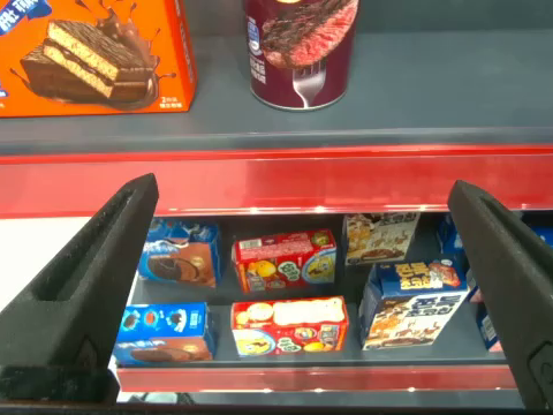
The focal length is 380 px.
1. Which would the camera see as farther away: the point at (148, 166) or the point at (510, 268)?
point at (148, 166)
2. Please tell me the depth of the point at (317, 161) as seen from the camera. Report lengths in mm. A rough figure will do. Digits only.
256
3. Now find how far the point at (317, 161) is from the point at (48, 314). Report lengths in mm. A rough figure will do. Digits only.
203
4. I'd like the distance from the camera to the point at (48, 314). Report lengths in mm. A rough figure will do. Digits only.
74
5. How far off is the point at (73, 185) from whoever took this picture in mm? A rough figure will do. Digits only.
252
